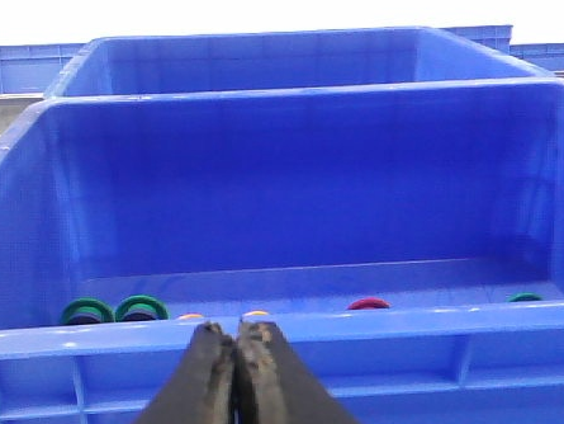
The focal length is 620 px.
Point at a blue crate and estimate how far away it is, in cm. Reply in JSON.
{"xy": [114, 66], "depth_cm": 76.6}
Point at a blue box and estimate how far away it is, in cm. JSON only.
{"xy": [444, 199], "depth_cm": 53.1}
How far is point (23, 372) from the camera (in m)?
0.21
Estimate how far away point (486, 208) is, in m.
0.54
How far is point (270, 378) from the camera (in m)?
0.09
